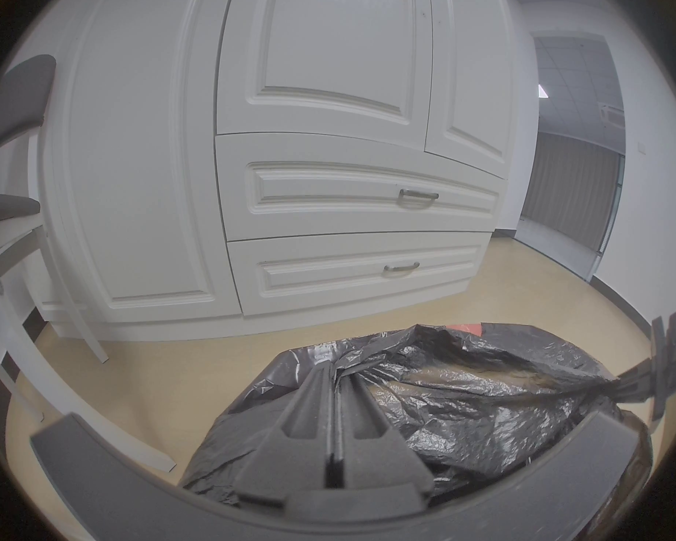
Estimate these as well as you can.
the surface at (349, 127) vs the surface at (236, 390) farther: the surface at (236, 390)
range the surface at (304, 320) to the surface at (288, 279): 5.5 inches
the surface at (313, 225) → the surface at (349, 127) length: 7.5 inches
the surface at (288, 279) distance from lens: 15.6 inches
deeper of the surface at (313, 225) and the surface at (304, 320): the surface at (304, 320)
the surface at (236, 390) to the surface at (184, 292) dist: 9.1 inches
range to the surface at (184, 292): 13.1 inches
